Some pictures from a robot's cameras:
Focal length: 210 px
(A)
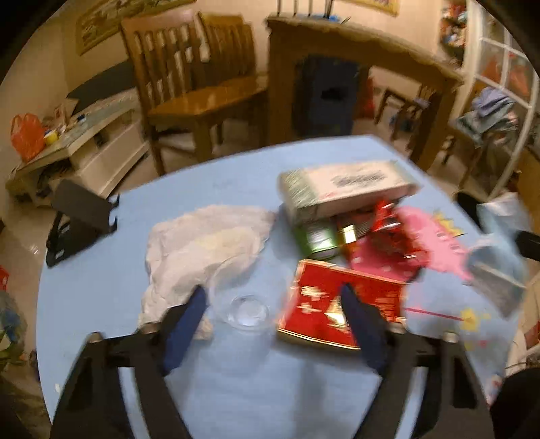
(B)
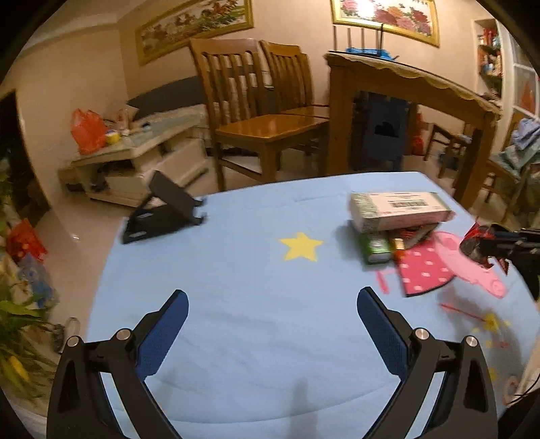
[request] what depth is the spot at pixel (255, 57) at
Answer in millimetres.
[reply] 852 millimetres
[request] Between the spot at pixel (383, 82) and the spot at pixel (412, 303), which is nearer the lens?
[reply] the spot at pixel (412, 303)
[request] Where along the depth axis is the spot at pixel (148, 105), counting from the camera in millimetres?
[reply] 2180 millimetres
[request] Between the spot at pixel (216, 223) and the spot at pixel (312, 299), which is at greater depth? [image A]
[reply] the spot at pixel (216, 223)
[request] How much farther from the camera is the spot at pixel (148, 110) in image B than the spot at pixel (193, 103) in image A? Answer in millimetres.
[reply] 1571 millimetres
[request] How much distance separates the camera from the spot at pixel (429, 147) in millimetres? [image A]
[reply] 709 millimetres
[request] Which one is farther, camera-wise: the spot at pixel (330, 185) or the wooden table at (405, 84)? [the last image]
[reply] the wooden table at (405, 84)
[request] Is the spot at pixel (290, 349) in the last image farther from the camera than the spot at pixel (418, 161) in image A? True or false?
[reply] false
